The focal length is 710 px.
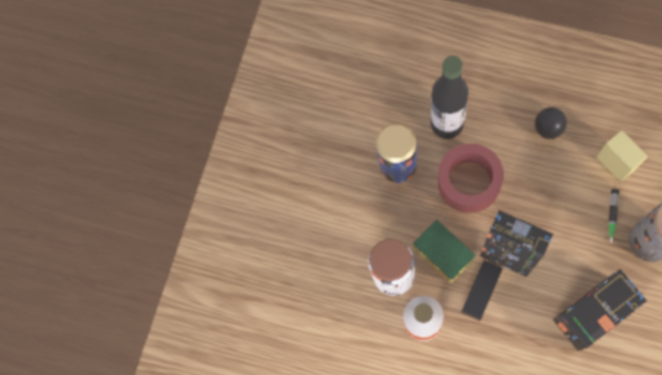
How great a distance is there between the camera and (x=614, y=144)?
117.2 cm

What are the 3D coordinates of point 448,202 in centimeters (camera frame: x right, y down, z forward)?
(20.6, 2.7, 123.3)

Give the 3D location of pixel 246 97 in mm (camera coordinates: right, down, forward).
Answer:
(-153, -165, 1358)

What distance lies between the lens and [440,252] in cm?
119.2

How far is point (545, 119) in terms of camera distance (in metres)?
1.22

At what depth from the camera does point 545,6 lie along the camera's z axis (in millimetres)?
2141

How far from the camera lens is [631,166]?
3.797 ft

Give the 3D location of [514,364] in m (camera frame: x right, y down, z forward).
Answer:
(0.308, 0.295, 1.154)

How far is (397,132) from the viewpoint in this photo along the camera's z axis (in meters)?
1.17

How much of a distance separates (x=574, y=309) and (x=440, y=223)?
0.27 metres

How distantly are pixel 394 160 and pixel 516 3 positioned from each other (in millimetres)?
1207

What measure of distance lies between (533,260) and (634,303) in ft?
0.61

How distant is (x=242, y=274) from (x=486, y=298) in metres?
0.43

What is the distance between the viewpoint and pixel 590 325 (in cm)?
108.3

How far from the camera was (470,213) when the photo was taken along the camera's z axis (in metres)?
1.24

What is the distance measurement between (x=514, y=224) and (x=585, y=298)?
0.19 m

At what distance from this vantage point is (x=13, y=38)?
2324 millimetres
